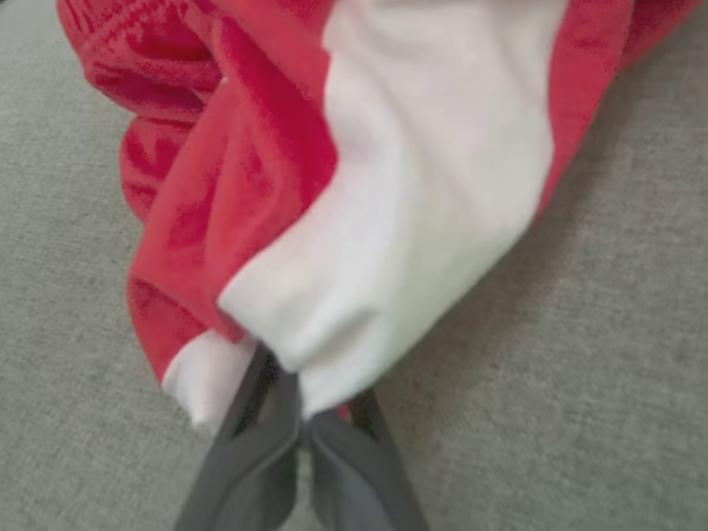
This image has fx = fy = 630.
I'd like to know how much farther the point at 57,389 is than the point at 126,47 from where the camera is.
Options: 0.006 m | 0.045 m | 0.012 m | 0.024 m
0.024 m
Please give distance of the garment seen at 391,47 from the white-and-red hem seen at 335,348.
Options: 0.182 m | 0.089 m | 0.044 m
0.044 m
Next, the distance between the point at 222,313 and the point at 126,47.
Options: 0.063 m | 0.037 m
0.063 m
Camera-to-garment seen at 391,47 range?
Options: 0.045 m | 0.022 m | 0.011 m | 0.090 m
0.090 m
